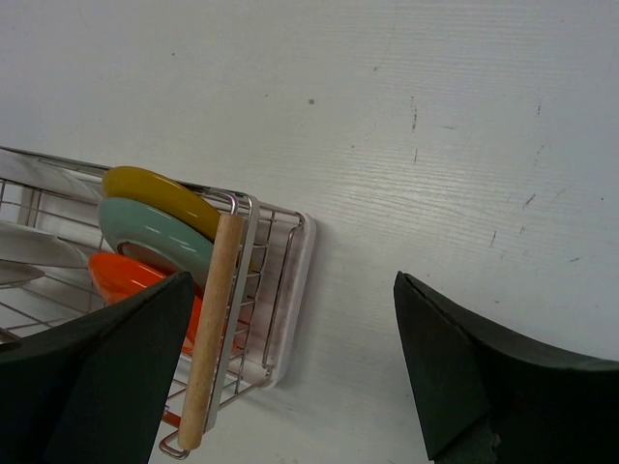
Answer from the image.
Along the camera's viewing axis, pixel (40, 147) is 56 centimeters out.
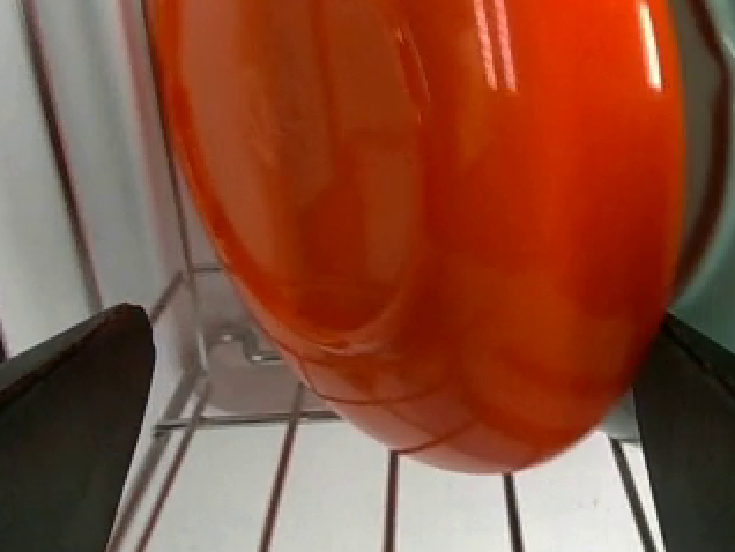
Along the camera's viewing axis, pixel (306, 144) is 14 centimeters out.
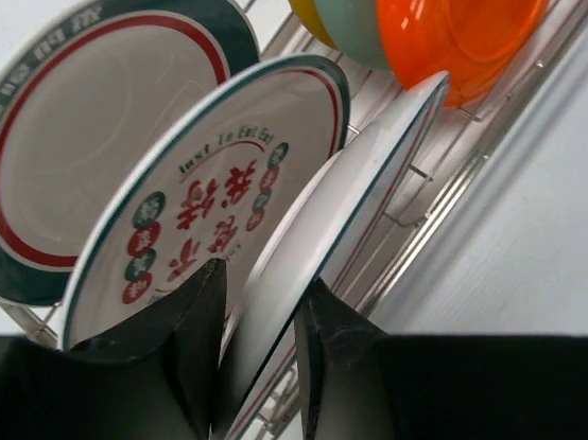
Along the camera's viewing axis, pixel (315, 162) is 26 centimeters out.
